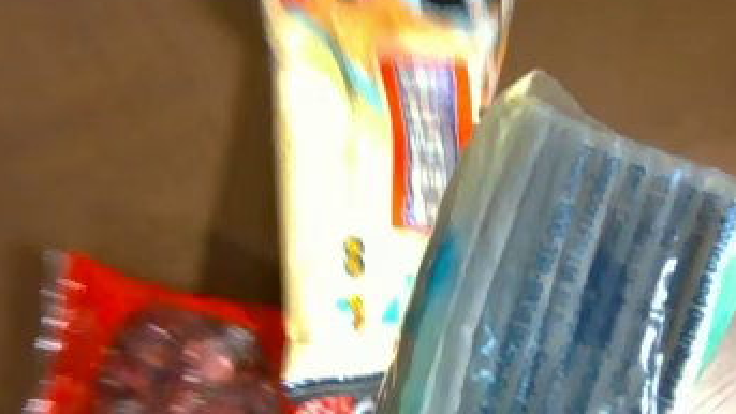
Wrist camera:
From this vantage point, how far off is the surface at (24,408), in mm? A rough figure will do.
299 millimetres

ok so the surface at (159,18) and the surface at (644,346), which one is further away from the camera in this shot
The surface at (159,18)

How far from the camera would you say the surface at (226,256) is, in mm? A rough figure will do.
331 millimetres

